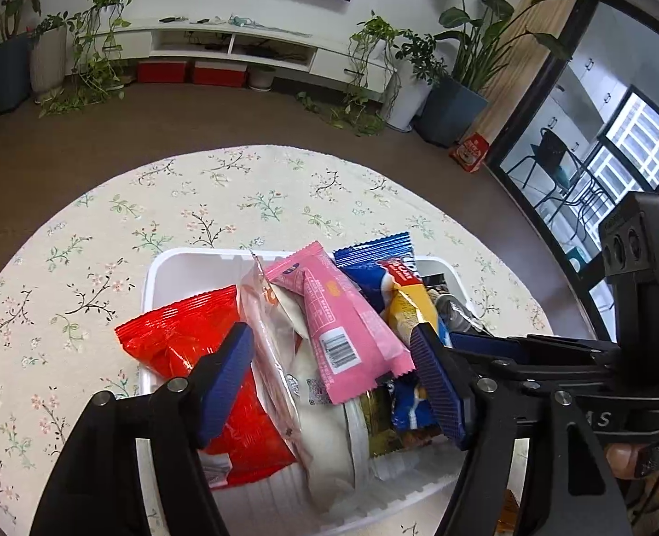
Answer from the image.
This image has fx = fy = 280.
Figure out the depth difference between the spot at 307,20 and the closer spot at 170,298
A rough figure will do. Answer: Approx. 44 in
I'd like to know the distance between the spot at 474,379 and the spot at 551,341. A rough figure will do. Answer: Approx. 5 in
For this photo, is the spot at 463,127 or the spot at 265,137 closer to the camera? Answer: The spot at 265,137
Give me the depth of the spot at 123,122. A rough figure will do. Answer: Approx. 37 in
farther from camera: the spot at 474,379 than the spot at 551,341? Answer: No
